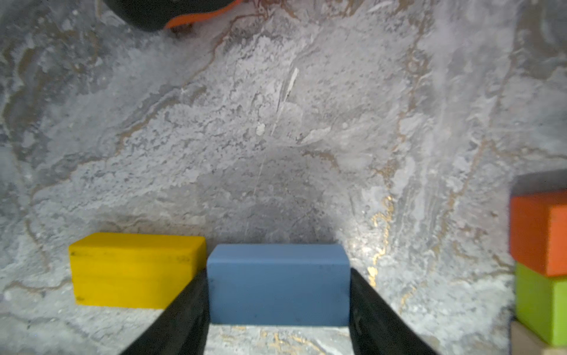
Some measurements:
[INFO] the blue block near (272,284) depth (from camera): 8.2 cm.
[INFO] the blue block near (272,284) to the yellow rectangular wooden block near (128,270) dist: 6.7 cm.
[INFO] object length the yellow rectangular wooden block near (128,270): 5.9 cm.
